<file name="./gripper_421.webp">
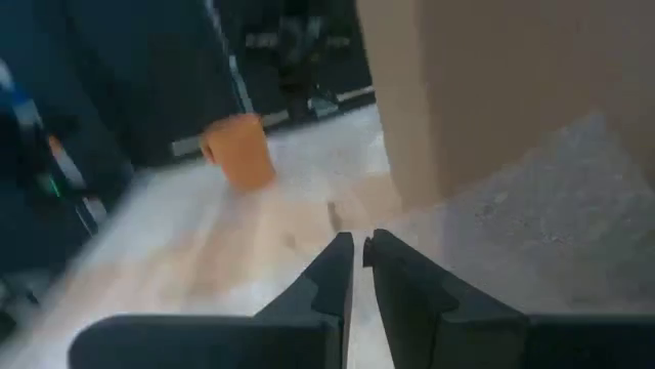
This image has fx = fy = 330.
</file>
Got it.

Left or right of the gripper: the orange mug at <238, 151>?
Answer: My answer: left.
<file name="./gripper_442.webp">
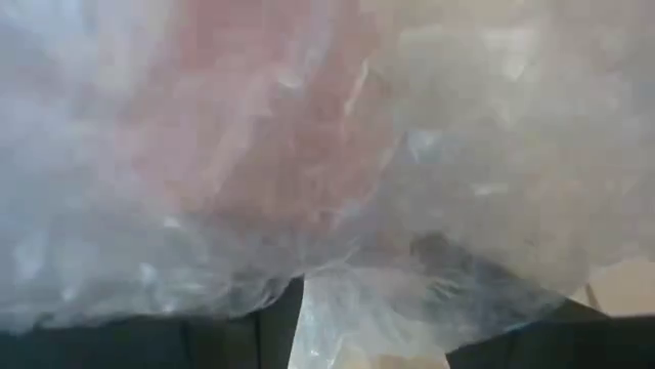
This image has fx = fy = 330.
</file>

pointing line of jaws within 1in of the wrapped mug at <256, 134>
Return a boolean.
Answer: false
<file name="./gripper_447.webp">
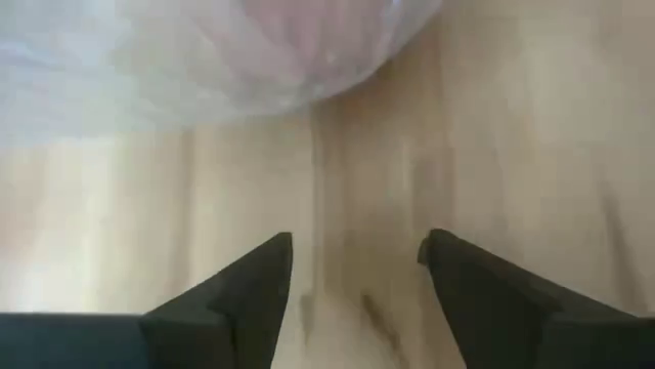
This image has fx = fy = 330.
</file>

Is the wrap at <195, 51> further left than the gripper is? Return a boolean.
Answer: true
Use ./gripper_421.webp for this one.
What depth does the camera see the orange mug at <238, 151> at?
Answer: The depth is 19.4in.
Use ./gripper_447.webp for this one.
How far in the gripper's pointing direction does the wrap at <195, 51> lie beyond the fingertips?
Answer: The wrap at <195, 51> is 2.7in ahead.
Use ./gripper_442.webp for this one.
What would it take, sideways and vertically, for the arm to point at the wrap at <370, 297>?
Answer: 0.3in to the right and 1.6in down should do it.
